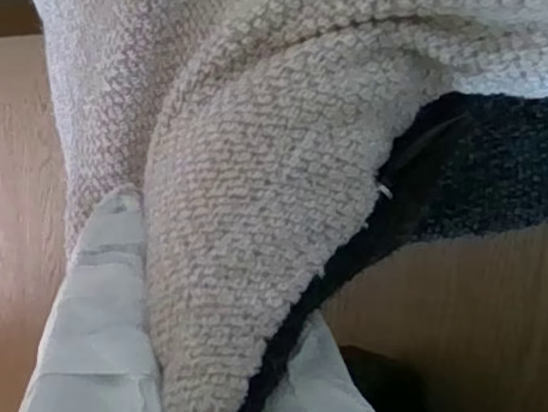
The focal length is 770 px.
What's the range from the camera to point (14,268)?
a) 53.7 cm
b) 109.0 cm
b

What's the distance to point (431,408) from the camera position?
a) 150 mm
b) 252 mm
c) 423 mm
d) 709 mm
d

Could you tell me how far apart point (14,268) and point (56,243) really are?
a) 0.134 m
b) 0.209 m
a

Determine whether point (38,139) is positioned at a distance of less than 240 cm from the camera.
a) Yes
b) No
a

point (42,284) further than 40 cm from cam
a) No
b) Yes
b

